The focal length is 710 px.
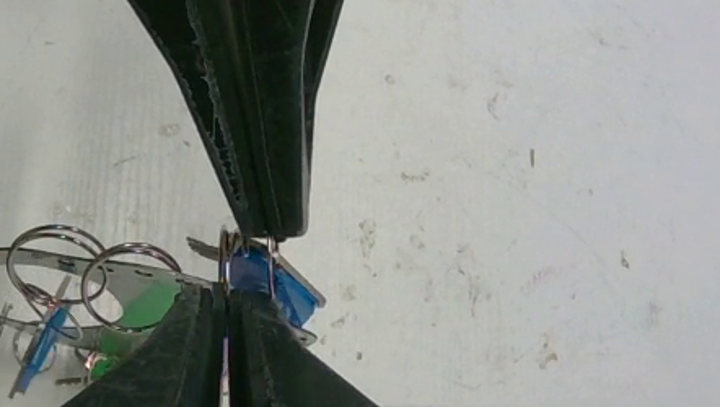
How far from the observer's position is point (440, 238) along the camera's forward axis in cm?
42.4

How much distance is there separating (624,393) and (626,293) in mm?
64

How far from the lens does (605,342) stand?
46.7cm

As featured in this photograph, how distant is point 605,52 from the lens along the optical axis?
0.543 metres

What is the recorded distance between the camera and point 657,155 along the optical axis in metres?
0.541

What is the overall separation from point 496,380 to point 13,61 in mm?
311

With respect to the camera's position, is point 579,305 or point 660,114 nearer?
point 579,305

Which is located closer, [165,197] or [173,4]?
[173,4]

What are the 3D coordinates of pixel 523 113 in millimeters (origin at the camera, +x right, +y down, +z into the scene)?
(104, -58, 485)

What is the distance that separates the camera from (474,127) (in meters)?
0.460

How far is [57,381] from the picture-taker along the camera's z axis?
29.5 centimetres

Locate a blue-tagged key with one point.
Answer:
(290, 290)

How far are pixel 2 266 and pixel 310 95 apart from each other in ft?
0.750

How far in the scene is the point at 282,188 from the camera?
12.5cm

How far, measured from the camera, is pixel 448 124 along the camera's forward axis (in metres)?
0.451

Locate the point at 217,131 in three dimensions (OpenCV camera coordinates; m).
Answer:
(-0.024, -0.012, 0.118)

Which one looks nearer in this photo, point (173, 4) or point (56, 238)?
point (173, 4)

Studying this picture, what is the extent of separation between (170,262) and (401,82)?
0.618 ft
